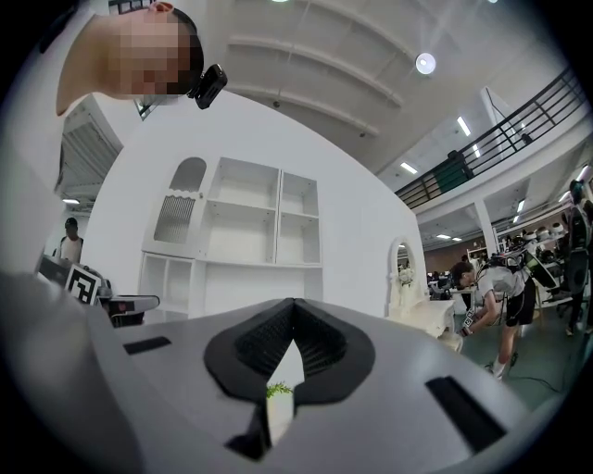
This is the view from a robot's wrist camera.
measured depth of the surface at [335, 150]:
157.0 centimetres
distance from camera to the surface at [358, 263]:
116.9 centimetres
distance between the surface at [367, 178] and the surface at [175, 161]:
192.1 centimetres
